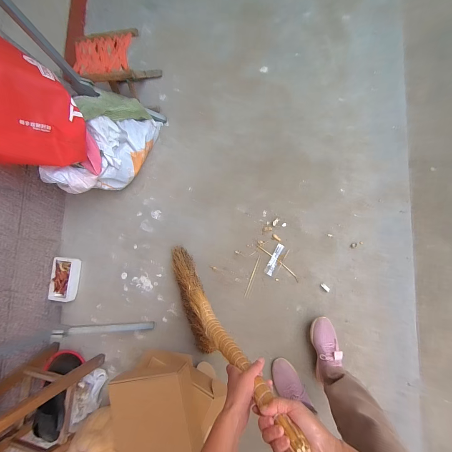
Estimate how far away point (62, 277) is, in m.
1.10
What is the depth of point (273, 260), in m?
0.94
